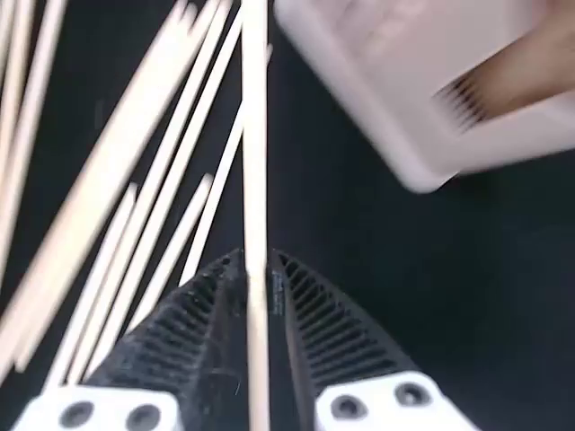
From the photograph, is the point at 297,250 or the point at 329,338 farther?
the point at 297,250

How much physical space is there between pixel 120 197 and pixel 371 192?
0.134 m

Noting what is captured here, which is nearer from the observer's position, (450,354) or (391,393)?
(391,393)

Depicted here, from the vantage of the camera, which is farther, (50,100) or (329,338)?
(50,100)

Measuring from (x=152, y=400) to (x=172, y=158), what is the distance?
15.3cm

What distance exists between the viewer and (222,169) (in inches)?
8.49

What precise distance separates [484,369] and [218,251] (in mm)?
170

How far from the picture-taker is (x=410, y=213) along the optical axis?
23.6cm

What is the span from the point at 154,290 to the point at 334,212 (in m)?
0.103

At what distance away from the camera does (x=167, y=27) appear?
0.214m

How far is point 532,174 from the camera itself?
253mm

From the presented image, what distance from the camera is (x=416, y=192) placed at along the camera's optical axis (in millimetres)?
238

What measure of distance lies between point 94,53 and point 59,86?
2.4 cm

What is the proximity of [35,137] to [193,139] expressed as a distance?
75 mm

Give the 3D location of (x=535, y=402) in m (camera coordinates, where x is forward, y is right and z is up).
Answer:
(0.245, 0.152, -0.116)

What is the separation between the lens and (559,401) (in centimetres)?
24.9

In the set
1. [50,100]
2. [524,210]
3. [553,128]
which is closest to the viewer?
[553,128]

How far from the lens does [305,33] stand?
0.728 ft

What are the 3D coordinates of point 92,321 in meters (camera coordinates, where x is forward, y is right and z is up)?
(0.197, -0.092, -0.054)

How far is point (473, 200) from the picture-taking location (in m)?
0.244

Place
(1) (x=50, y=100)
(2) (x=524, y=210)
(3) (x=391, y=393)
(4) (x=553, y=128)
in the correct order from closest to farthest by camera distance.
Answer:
1. (3) (x=391, y=393)
2. (4) (x=553, y=128)
3. (1) (x=50, y=100)
4. (2) (x=524, y=210)

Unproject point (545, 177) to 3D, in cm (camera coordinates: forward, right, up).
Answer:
(25.4, 16.4, 2.1)

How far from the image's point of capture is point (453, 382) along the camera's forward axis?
23.5 cm
